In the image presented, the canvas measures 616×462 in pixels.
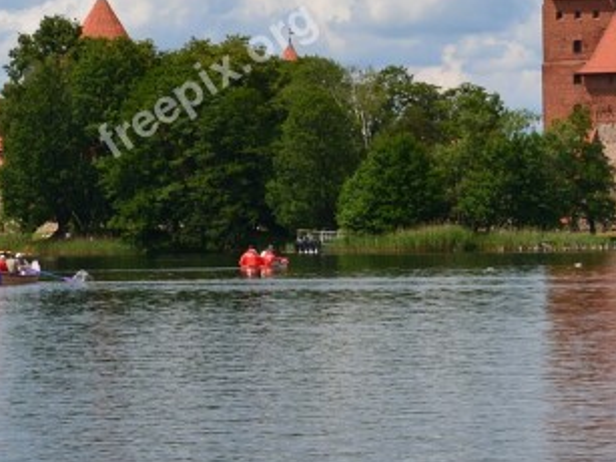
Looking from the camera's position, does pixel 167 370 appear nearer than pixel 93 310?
Yes

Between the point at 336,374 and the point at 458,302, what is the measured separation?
63.5 ft

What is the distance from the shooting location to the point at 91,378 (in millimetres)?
34571

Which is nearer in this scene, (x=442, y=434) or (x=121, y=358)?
(x=442, y=434)

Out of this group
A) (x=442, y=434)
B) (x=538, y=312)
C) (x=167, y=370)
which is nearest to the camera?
(x=442, y=434)

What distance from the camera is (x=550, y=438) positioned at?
2592cm

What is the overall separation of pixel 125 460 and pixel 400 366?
1180 cm

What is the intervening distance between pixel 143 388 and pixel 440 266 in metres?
47.1

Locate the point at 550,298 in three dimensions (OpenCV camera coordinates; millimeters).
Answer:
(6364, 1759, 55175)

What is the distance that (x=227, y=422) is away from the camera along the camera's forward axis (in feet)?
92.3

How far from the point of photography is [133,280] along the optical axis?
233 feet

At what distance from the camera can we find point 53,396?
31722 millimetres

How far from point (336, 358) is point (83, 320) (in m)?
13.2

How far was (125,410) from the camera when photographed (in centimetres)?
2979

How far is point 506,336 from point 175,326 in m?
8.27

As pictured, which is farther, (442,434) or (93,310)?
(93,310)

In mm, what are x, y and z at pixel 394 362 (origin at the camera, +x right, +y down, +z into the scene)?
(1500, 2286, 36610)

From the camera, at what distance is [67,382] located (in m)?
33.9

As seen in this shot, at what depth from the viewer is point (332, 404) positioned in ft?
98.9

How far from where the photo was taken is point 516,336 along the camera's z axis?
4191cm

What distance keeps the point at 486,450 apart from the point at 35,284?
47669mm

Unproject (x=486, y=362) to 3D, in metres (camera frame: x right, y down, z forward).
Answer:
(3.06, 2.25, 36.14)

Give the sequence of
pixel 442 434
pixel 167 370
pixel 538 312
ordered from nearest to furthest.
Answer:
pixel 442 434
pixel 167 370
pixel 538 312
